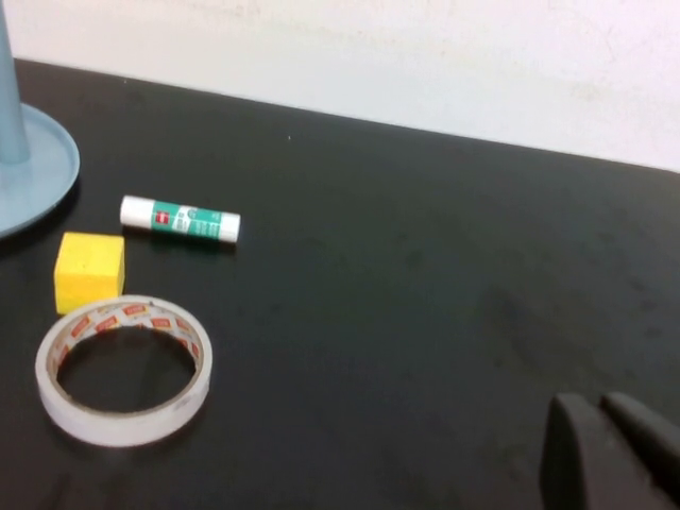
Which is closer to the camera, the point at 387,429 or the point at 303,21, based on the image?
the point at 387,429

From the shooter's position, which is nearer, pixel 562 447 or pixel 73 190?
pixel 562 447

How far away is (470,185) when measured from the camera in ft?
2.053

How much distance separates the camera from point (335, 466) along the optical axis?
0.365 meters

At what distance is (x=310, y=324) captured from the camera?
441 millimetres

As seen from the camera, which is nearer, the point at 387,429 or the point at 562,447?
the point at 562,447

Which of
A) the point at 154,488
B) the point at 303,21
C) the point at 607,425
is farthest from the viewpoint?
the point at 303,21

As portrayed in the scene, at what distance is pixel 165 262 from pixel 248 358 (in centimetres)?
10.0

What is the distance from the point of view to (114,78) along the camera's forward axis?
625mm

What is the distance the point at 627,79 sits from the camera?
0.679 m

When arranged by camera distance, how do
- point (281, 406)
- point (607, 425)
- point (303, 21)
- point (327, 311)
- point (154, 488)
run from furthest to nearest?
point (303, 21) → point (327, 311) → point (281, 406) → point (154, 488) → point (607, 425)

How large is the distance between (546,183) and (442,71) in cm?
15.7

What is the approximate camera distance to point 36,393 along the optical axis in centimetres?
35.8

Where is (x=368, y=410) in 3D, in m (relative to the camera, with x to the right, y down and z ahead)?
(0.022, 0.092, 0.398)

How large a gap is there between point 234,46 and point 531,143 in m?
0.341

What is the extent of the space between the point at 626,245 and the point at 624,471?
57.1 centimetres

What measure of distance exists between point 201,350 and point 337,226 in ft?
0.614

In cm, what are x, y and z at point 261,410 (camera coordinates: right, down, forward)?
(-4.2, 8.8, 38.2)

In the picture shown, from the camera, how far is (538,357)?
0.467 meters

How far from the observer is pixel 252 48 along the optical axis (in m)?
0.638

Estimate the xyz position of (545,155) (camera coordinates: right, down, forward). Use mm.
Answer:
(233, -117, 704)

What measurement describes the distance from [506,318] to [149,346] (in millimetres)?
264

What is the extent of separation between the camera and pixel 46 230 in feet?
1.488
